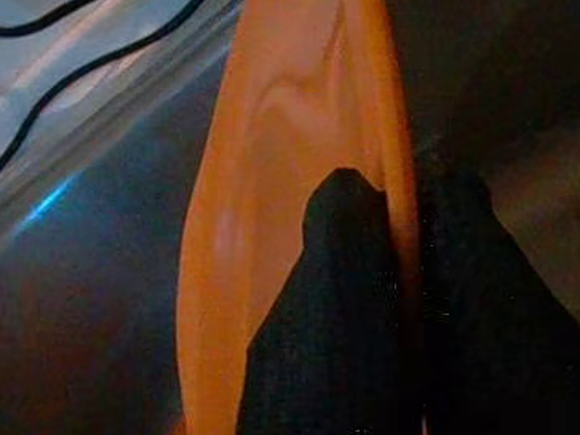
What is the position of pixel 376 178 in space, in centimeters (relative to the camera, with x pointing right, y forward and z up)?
(1.2, 8.9, 0.6)

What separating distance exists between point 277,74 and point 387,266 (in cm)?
12.8

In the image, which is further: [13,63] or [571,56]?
[13,63]

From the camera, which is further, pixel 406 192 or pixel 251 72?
pixel 251 72

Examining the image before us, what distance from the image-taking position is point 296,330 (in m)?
0.068

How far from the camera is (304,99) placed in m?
0.169

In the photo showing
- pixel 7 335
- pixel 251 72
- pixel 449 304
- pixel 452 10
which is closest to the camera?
pixel 449 304

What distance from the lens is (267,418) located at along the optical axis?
0.063m

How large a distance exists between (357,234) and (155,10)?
338 millimetres

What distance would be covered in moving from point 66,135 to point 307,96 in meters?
0.261

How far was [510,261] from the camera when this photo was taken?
0.232 ft

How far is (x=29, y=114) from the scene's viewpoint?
432 millimetres

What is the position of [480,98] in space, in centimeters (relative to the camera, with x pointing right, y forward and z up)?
(9.9, 31.9, 6.2)

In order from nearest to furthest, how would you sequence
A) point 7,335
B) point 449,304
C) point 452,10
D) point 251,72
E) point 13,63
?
point 449,304 < point 251,72 < point 452,10 < point 7,335 < point 13,63

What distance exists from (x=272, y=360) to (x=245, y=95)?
165 mm

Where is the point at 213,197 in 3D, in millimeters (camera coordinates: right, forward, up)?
(-29, 248, 8)

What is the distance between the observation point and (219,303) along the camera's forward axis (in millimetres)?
235

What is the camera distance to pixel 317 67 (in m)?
0.160

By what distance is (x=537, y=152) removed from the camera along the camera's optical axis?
0.333 metres

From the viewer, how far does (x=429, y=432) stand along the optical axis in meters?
0.071

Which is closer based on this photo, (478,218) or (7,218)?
(478,218)

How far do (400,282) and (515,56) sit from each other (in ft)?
0.846

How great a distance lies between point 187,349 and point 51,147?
19.1 cm
